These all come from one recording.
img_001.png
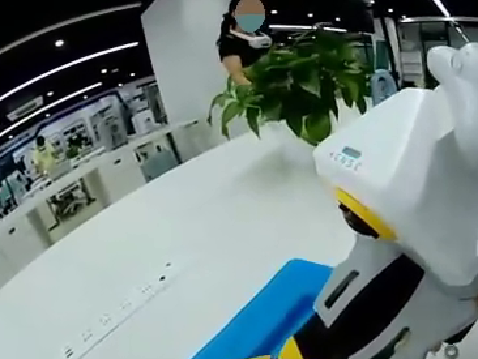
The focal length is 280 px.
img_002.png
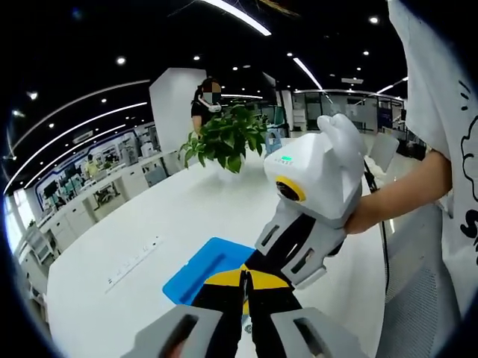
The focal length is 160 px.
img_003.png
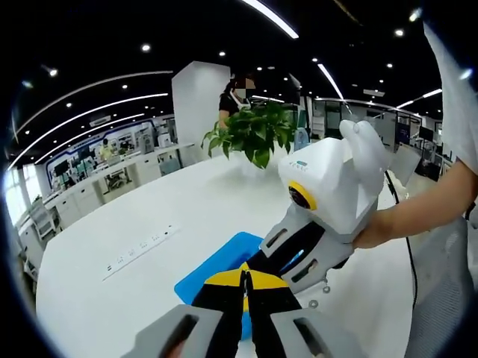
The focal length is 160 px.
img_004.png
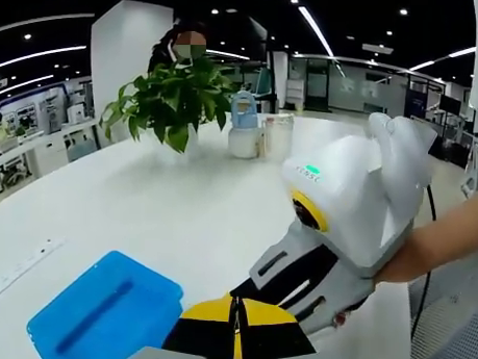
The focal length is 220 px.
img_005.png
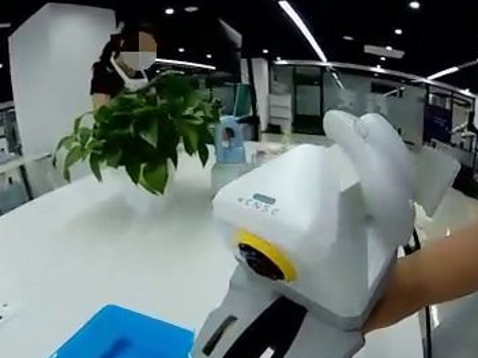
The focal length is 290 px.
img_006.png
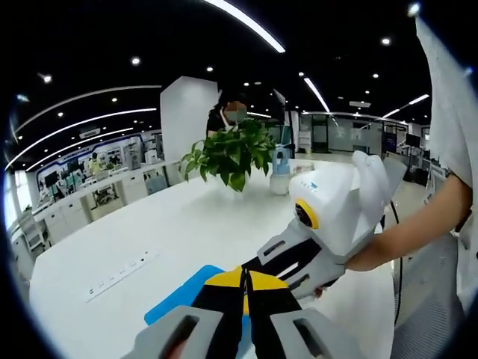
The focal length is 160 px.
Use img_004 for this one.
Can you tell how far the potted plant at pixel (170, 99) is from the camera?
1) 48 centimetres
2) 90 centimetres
1
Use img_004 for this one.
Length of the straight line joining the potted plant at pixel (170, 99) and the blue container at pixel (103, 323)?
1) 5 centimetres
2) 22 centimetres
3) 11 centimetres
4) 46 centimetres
4
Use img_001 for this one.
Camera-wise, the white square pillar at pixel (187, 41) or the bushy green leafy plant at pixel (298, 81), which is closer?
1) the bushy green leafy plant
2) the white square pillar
1
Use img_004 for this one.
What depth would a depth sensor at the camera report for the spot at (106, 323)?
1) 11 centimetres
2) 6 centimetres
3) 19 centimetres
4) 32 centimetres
3
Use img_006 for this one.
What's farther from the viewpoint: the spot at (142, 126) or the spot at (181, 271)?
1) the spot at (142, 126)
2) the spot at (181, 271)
1
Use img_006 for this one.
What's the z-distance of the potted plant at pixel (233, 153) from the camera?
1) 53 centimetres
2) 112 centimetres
1
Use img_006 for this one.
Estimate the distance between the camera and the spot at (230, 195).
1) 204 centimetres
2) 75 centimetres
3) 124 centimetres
2
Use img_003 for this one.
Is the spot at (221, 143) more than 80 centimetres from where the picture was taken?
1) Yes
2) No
2
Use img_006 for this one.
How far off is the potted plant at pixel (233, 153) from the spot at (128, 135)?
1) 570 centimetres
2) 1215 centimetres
1
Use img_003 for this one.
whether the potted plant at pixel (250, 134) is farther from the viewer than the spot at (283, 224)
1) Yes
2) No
1
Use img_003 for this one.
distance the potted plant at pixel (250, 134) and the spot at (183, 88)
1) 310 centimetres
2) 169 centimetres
1
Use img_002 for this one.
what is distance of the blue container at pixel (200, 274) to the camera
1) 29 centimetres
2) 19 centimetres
1
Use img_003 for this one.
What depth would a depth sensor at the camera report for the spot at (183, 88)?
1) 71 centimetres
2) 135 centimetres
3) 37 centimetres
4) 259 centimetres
4
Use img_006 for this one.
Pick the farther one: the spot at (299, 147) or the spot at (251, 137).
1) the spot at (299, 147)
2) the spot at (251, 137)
1
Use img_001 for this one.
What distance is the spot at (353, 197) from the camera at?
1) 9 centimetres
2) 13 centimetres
1
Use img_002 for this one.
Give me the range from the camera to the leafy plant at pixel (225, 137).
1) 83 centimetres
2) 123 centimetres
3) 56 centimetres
3
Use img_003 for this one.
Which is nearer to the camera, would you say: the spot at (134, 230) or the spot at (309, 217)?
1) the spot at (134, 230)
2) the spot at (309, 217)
2
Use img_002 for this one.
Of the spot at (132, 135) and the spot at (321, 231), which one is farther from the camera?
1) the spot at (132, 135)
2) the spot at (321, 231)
1
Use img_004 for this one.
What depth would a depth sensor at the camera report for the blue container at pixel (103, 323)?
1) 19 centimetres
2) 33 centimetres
1
